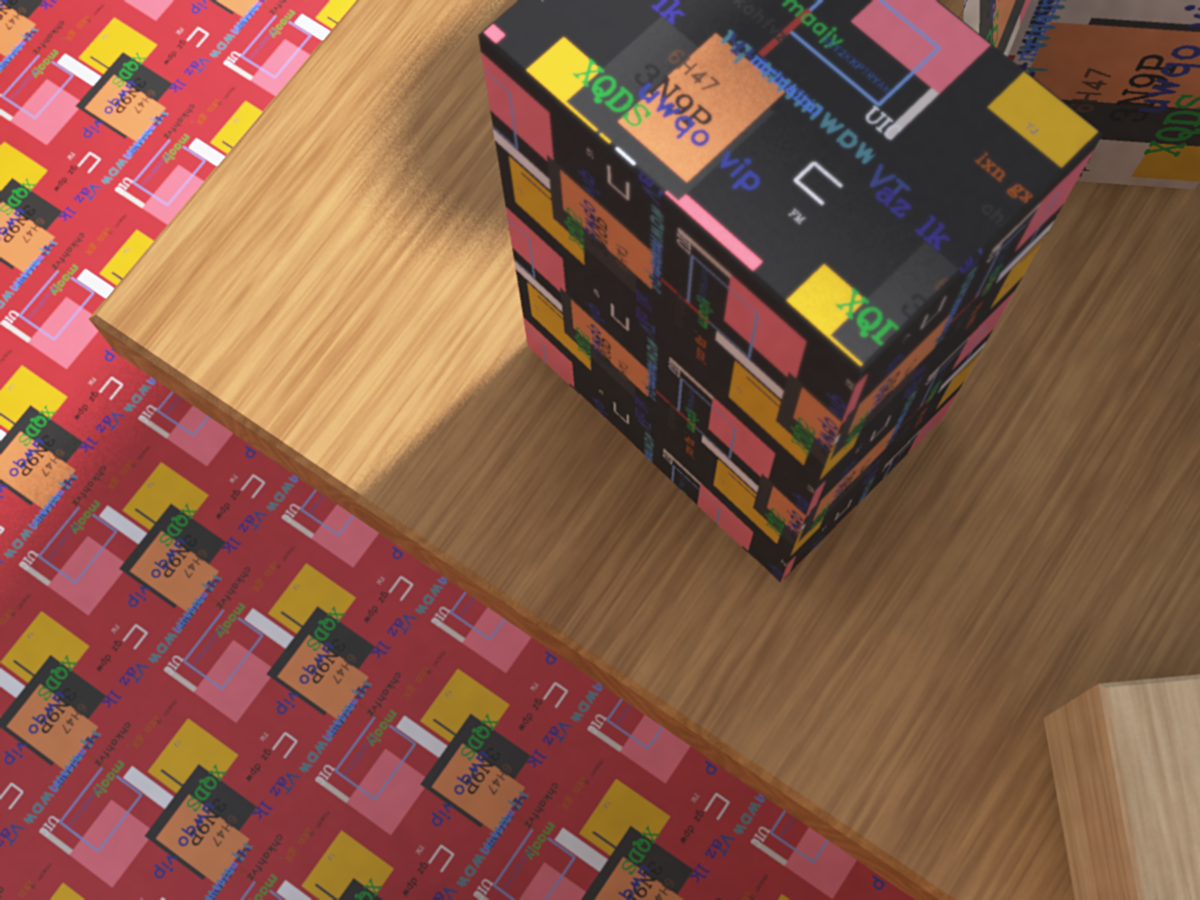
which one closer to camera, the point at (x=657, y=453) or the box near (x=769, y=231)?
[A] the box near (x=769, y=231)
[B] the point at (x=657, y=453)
A

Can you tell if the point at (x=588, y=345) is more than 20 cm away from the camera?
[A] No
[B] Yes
B

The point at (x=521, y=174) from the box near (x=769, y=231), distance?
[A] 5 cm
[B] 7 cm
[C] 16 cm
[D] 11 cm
B

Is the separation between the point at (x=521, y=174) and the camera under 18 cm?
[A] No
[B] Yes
A

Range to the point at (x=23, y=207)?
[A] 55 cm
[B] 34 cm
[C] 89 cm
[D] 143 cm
D

